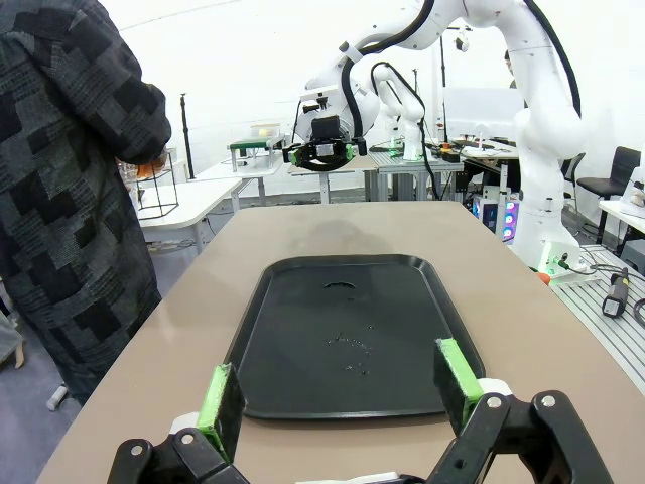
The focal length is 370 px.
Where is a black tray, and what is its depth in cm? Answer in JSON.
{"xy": [339, 332], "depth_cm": 43.1}
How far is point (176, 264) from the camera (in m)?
2.862
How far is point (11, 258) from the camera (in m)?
0.366
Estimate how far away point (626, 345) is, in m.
0.497
